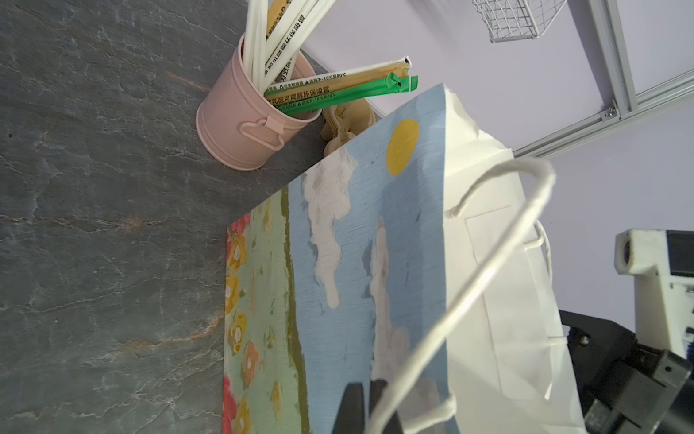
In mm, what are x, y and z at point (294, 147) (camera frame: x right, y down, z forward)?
(-76, -95, 447)

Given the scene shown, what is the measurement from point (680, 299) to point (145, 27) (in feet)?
1.75

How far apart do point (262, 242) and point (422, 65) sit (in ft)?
1.63

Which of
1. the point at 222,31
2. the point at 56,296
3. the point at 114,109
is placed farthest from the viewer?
the point at 222,31

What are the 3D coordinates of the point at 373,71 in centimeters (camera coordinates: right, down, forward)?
(2.8, -13.7, 30.9)

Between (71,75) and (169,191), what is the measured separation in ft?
0.39

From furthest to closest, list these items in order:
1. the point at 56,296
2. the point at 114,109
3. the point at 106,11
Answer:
the point at 106,11 → the point at 114,109 → the point at 56,296

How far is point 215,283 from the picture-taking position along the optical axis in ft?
1.03

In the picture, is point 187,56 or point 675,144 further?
point 675,144

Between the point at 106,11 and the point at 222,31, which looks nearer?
the point at 106,11

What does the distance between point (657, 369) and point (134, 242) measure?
40.1 cm

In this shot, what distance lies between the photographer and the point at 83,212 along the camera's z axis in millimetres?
261

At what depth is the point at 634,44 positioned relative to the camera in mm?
523

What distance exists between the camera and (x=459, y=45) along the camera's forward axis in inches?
22.01

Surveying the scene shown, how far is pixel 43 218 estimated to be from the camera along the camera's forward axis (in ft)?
0.80

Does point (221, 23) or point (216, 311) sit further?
point (221, 23)

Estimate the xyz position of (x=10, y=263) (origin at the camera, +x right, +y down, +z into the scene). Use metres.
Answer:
(-0.241, 0.032, 0.224)

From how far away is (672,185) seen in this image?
56.4cm

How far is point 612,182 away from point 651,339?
59.1 centimetres

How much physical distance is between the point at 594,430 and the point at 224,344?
305 millimetres

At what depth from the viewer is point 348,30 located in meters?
0.54

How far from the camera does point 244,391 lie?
25.4cm

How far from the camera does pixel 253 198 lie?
14.74 inches
